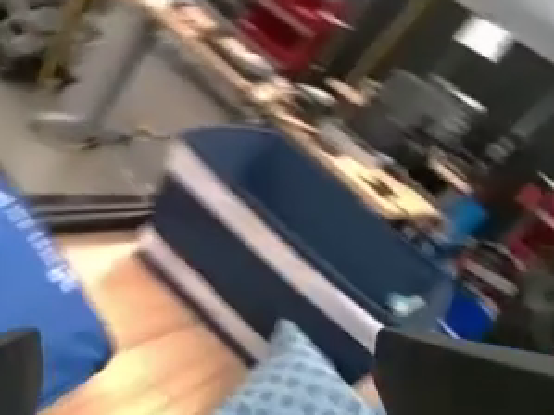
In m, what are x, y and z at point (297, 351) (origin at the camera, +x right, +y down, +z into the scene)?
(0.013, 0.105, 0.443)

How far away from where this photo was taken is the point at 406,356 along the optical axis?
0.099 metres

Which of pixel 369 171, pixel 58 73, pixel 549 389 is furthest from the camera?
pixel 58 73

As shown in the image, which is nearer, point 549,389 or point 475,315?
point 549,389

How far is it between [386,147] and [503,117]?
1389 mm

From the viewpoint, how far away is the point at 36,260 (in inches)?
14.64

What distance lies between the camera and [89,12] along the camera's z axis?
254.9 cm

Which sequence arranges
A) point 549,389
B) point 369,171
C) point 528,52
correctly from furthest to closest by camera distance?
point 528,52 > point 369,171 > point 549,389

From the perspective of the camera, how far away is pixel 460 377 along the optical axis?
0.290 feet

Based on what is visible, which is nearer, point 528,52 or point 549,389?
point 549,389

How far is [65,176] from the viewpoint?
2.214 meters

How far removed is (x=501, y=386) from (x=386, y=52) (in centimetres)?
384.3

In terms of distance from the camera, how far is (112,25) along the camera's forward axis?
2688 mm

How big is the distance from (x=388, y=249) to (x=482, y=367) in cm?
65.2

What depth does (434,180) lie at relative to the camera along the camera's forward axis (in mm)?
2534

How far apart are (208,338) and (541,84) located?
132.74 inches

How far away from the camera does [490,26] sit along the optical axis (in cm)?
357.8

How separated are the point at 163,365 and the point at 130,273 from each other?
0.363ft

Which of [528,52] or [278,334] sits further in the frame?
[528,52]

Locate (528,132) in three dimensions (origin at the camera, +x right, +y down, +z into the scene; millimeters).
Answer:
(1304, -387, 3534)

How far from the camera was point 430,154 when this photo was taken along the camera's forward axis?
246.6cm

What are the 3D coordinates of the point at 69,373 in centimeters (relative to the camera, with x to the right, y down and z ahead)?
(-12.9, 10.3, 35.2)

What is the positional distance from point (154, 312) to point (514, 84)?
3390 mm
